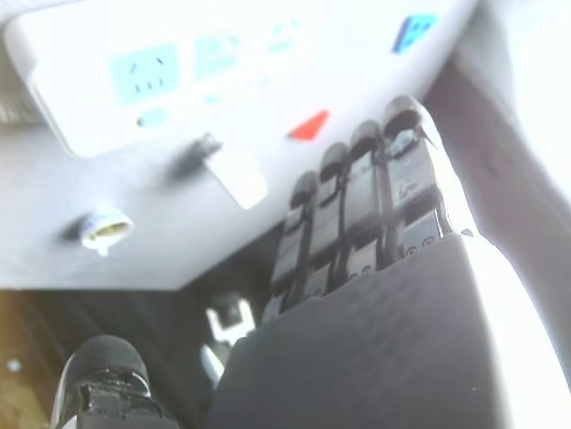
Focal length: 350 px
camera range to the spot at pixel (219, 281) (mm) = 750
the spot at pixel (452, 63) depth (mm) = 552
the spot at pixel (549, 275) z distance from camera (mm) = 599
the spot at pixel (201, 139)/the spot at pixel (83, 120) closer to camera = spot at pixel (83, 120)
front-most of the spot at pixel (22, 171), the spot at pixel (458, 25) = spot at pixel (22, 171)
